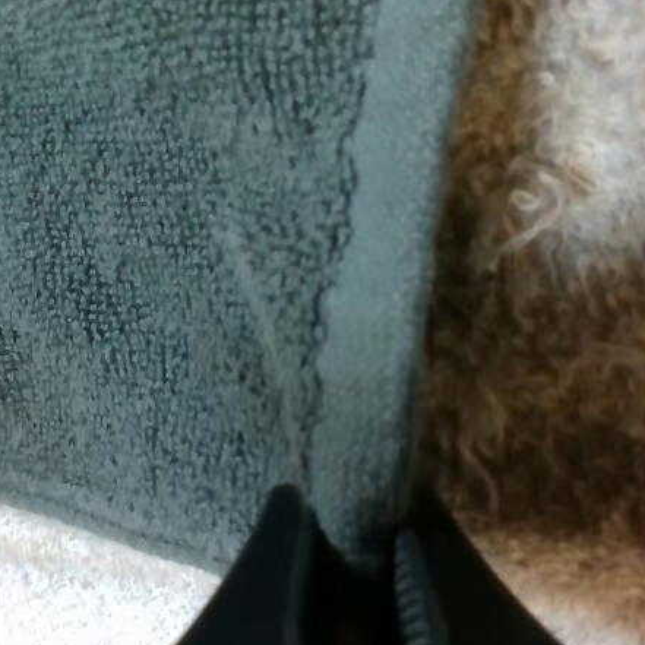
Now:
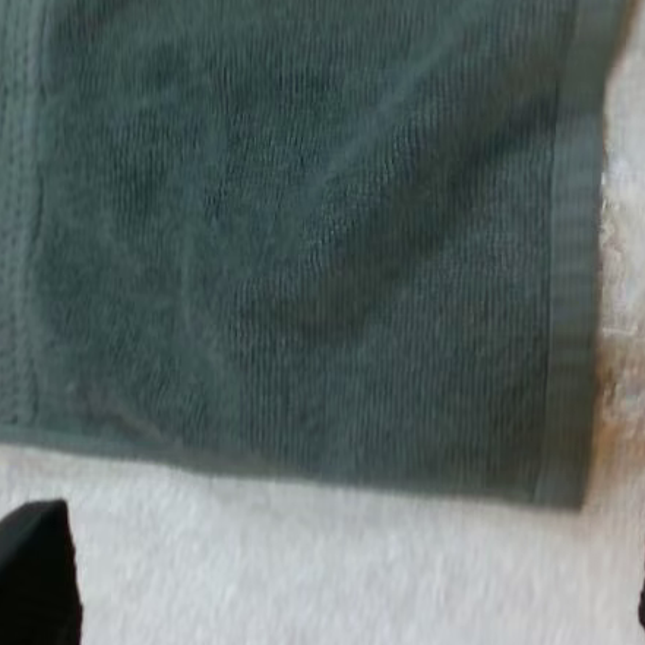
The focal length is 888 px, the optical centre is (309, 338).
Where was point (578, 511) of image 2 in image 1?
out of view
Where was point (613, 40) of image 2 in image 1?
out of view
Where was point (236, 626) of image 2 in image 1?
out of view
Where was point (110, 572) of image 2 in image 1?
out of view
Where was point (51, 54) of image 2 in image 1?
out of view
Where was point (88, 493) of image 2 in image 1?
out of view
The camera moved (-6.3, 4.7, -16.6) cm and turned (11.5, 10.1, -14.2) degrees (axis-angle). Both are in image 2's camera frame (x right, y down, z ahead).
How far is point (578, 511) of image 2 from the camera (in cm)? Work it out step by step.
Same point in image 1: out of view, so can't triangulate
Depth ≈ 29.1 cm
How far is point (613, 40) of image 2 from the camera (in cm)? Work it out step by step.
Same point in image 1: out of view, so can't triangulate
Depth ≈ 28.5 cm
